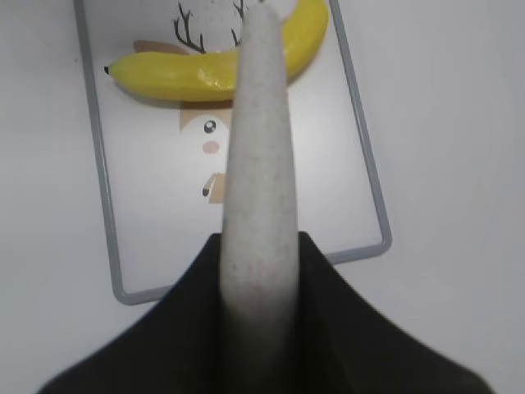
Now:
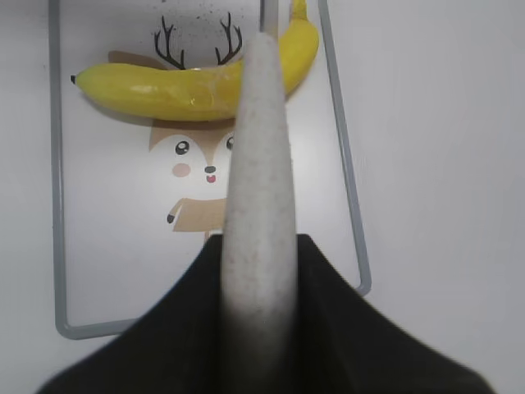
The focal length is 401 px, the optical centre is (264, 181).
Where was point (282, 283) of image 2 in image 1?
moved
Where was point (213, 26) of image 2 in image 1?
[227, 9]
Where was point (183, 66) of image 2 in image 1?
[203, 50]
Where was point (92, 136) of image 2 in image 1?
[127, 122]
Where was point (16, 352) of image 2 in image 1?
[80, 319]
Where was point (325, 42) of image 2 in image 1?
[334, 15]
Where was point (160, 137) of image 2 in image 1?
[189, 118]
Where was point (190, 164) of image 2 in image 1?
[218, 141]
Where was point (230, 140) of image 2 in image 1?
hidden
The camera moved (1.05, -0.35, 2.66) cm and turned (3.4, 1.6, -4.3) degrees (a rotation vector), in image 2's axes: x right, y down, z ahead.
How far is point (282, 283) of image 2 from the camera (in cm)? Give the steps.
Same point in image 1: it moved, so can't triangulate
Estimated depth ≈ 9.1 cm
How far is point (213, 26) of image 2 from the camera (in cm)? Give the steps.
Same point in image 1: (227, 9)
Lens distortion: small
With the camera's turn undone = (227, 9) rotated by (-3.4, -1.6, 4.3) degrees = (229, 33)
Shift in x = 229 - 213 = 16 px
Pixels from centre = 229 - 264 = -35 px
Depth = (focal length * move right - pixels from centre * move ahead) / shift = (401 * 1.05 - (-35) * 2.66) / 16 = (421.05 - (-93.1)) / 16 = 514.15 / 16 = 32.1 cm
